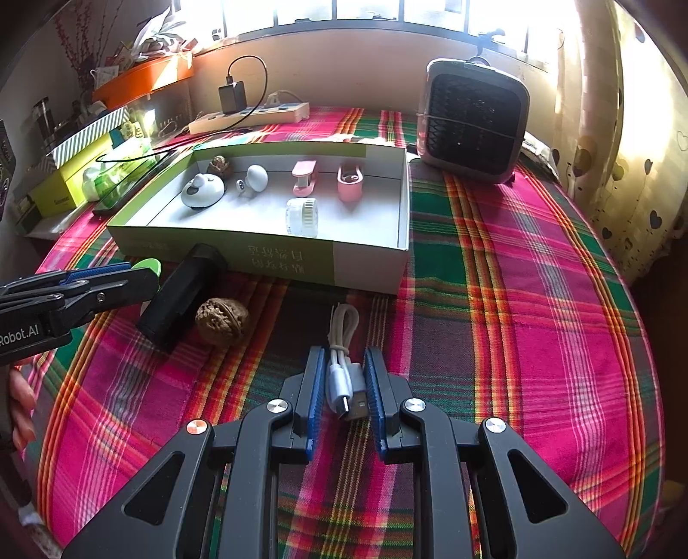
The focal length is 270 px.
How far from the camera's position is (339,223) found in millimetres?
195

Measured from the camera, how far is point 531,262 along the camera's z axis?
0.173m

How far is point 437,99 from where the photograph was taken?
202 mm

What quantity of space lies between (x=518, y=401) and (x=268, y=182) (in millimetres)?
266

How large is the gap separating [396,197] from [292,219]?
0.331 ft

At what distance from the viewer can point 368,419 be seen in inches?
4.32

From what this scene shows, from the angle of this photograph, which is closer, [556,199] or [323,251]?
[323,251]

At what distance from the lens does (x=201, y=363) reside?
12.6 centimetres

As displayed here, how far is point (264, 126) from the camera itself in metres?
0.385

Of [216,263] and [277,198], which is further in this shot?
[277,198]

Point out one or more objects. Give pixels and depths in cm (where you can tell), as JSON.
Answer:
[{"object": "small fan heater", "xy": [474, 120], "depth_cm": 19.9}, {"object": "bundled white USB cable", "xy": [342, 327]}, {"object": "walnut", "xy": [221, 319], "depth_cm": 11.7}, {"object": "black block", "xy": [180, 296], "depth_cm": 12.6}]

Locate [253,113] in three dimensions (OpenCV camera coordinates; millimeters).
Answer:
(-162, -318, 387)

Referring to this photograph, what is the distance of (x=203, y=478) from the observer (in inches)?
1.95

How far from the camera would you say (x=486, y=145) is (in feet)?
0.691

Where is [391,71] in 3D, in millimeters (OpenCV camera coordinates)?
(102, -452, 407)

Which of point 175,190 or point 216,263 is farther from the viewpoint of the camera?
point 175,190

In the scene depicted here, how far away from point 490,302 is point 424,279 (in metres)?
0.047

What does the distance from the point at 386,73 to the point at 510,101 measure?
37.2 centimetres
